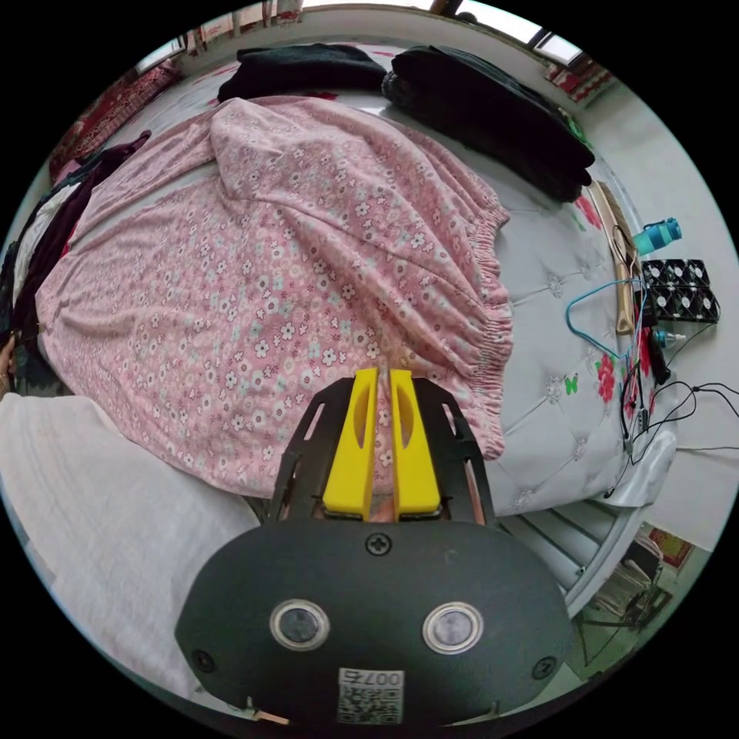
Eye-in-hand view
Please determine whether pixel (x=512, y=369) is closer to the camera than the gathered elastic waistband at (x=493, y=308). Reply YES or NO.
NO
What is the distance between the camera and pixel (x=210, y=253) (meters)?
Its depth is about 0.184 m.
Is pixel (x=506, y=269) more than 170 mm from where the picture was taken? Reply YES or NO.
YES
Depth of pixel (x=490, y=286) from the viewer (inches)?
Estimated at 6.5 in.
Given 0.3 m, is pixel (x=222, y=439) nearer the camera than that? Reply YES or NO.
YES
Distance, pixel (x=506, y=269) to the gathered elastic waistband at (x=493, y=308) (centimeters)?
My estimate is 12.7 cm.
